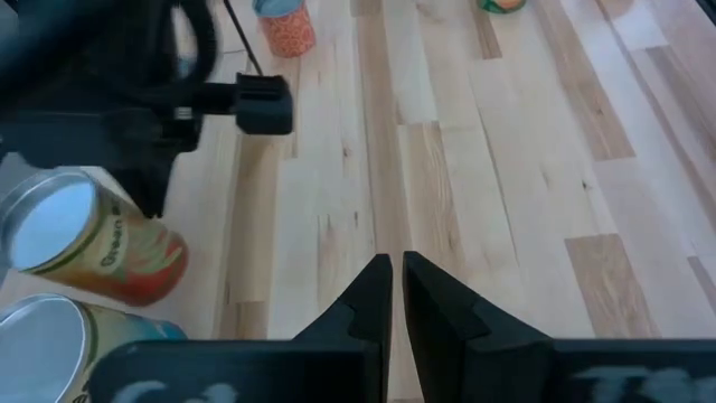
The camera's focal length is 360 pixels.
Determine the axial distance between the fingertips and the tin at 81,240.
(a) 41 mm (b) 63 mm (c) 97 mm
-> c
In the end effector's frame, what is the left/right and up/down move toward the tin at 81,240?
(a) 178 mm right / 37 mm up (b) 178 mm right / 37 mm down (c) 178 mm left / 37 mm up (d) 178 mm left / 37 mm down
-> d
